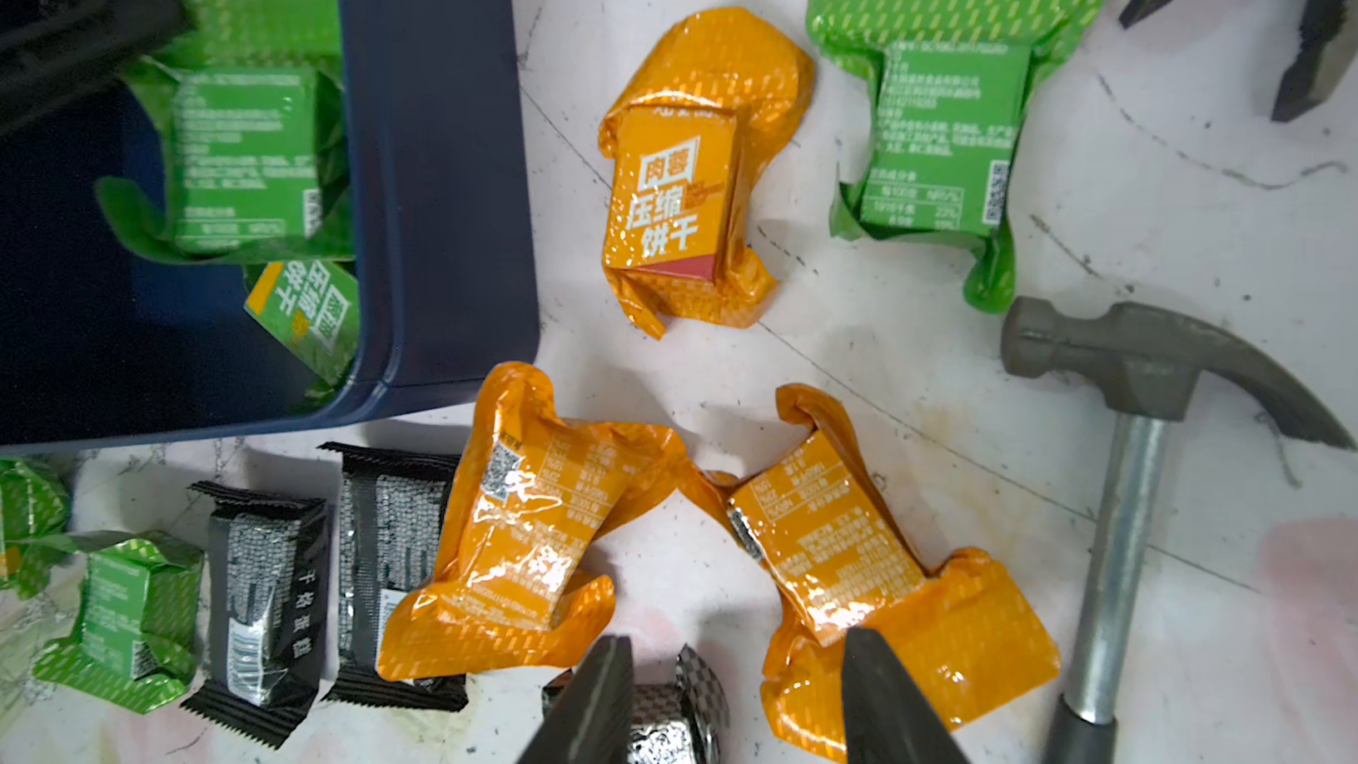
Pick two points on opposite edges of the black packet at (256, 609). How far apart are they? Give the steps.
Real span: about 7.8 cm
Edge pixels: (251, 736), (261, 493)
Span in the image = sqrt((261 - 251)^2 + (736 - 493)^2) = 243 px
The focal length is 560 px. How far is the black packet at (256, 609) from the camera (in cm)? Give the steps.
Depth = focal length * real span / span in the image = 560 * 7.8 / 243 = 18.0 cm
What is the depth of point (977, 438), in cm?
14.4
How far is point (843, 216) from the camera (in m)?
0.134
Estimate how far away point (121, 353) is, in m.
0.224
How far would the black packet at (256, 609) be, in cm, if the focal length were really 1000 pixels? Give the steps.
Depth = focal length * real span / span in the image = 1000 * 7.8 / 243 = 32.1 cm
